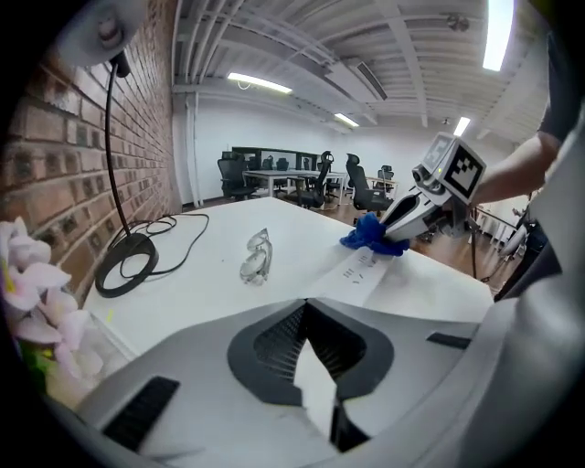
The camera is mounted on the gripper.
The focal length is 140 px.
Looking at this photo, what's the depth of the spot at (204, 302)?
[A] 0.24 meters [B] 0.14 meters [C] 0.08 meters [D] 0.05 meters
[B] 0.14 meters
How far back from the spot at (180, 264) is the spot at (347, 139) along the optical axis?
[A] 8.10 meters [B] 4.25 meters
[B] 4.25 meters
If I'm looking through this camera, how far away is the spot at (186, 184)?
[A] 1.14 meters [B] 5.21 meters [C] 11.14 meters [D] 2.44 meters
[D] 2.44 meters
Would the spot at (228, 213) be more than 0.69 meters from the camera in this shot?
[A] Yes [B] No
[B] No
